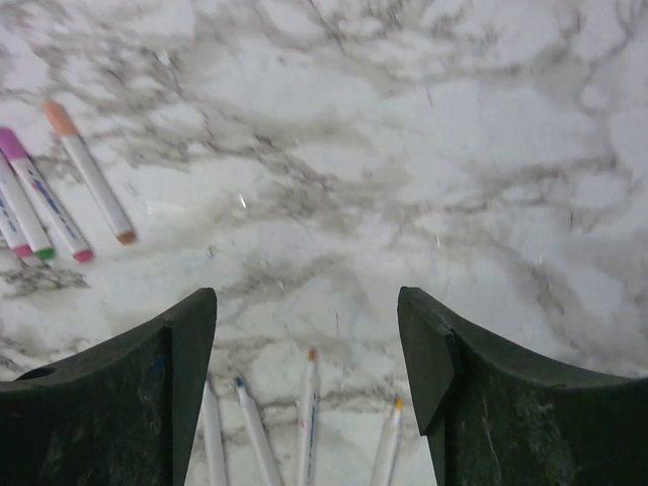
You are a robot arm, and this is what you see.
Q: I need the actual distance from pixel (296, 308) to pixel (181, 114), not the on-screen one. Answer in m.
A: 0.171 m.
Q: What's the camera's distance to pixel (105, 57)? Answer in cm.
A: 30.5 cm.
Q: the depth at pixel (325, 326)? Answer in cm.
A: 30.0 cm.
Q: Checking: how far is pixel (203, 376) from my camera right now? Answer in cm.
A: 12.7 cm.
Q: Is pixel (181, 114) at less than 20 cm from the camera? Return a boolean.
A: False
